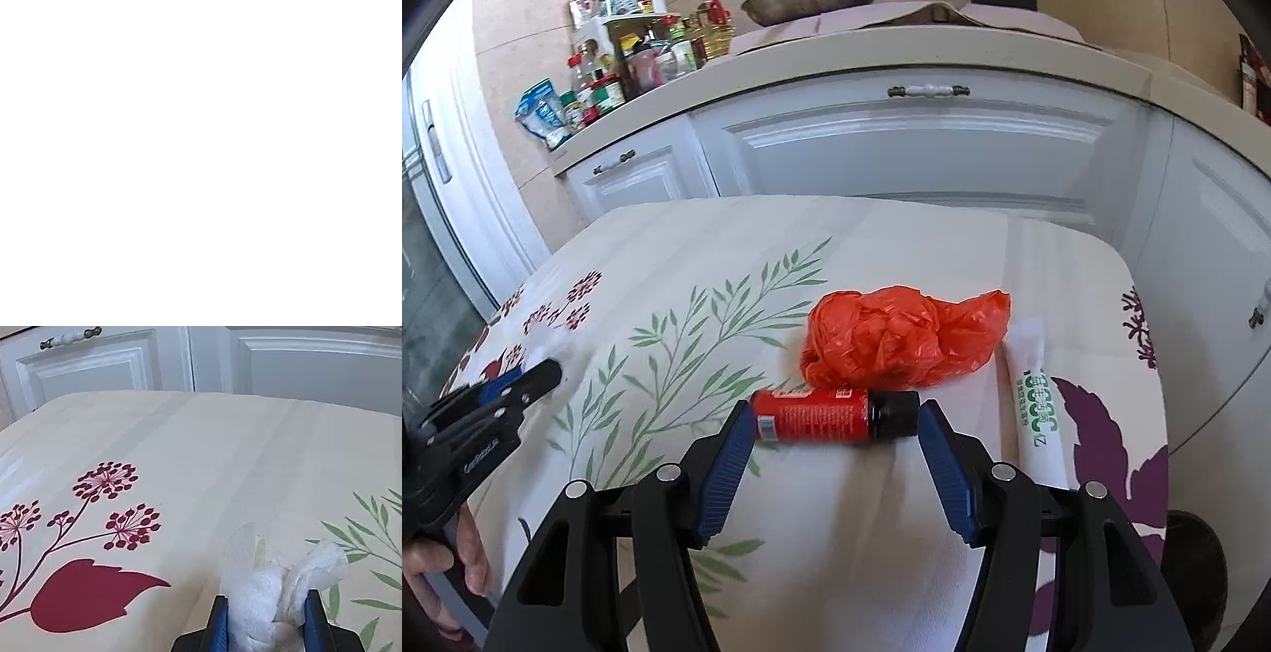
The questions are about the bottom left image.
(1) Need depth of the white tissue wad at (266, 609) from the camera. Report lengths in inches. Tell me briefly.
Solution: It's about 4.1 in away.
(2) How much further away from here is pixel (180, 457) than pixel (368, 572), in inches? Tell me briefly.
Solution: Pixel (180, 457) is farther by 4.7 in.
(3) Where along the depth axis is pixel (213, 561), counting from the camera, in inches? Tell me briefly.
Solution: Roughly 7.3 in.
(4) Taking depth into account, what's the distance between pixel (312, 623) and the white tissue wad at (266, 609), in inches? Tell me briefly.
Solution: roughly 0.7 in
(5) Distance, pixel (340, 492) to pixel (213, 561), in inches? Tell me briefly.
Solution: About 4.0 in.
